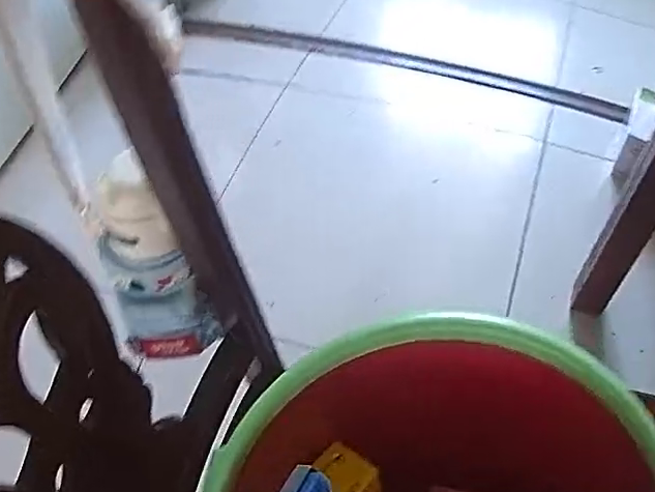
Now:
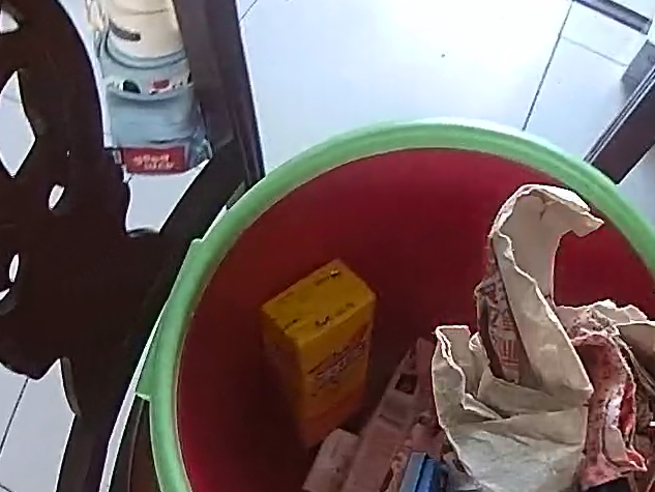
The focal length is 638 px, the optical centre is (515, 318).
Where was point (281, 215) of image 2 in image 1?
[288, 418]
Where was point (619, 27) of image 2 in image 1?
[601, 122]
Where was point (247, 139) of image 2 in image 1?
[252, 319]
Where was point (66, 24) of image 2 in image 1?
[69, 268]
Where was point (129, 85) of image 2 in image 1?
[135, 284]
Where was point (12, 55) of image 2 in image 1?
[26, 298]
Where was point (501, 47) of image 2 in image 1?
[489, 163]
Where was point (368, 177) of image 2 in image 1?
[359, 373]
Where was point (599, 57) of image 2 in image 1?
[586, 157]
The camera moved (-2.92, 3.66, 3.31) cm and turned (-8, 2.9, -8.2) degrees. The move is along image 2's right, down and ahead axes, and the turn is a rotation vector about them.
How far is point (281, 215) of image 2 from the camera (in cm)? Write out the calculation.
In image 1: (288, 418)
Lens distortion: too large to triangulate
Estimated depth ≈ 27.4 cm
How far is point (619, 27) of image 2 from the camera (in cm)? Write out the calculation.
In image 1: (601, 122)
Lens distortion: too large to triangulate
Estimated depth ≈ 130.5 cm
